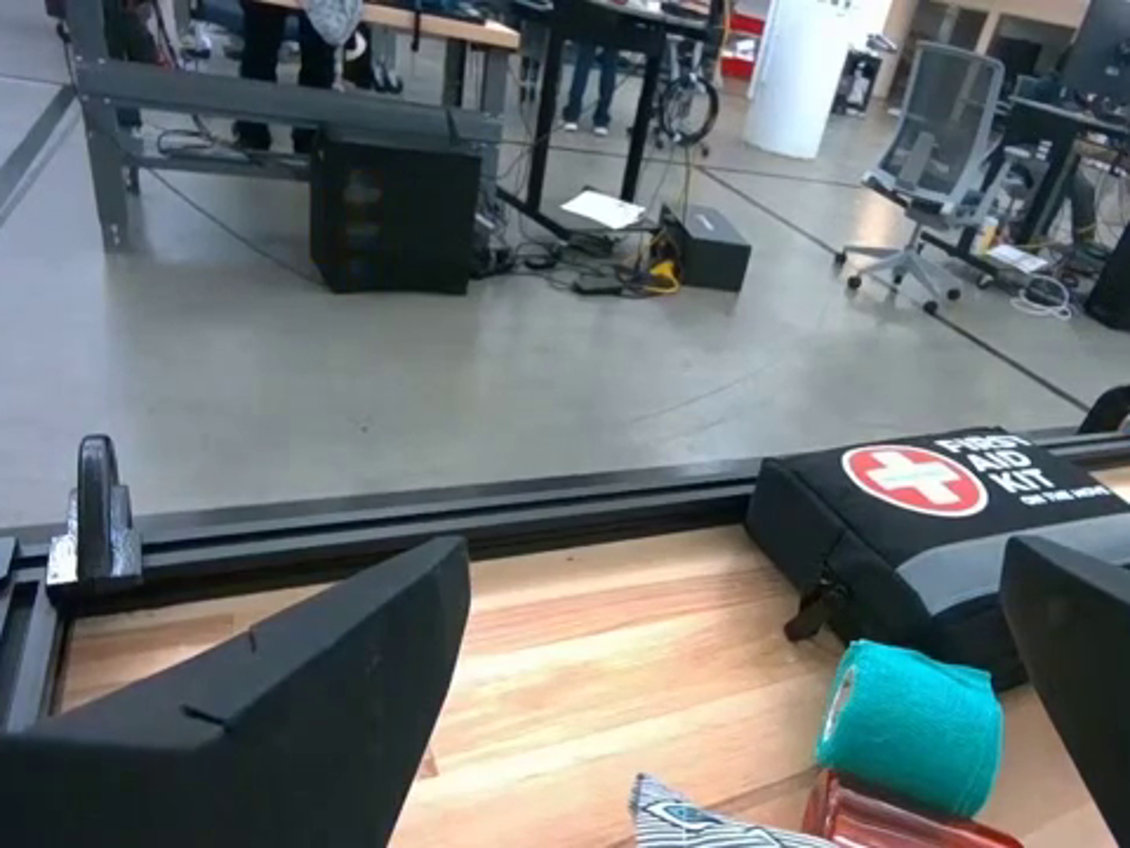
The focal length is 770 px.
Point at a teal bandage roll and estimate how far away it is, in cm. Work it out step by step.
Pixel: (909, 740)
Edge pixels: (895, 792), (935, 662)
Size in the image = sqrt((935 - 895)^2 + (792 - 662)^2) = 136 px
Actual size ≈ 4.6 cm
Distance from the camera = focal length * actual size / size in the image = 770 * 4.6 / 136 = 26.0 cm
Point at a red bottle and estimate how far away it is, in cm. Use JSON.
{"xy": [858, 809], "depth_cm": 24.0}
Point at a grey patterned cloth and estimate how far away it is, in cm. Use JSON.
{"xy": [657, 811], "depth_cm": 19.8}
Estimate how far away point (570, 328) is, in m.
2.689
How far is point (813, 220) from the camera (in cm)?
452.6
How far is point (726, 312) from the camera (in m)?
3.134
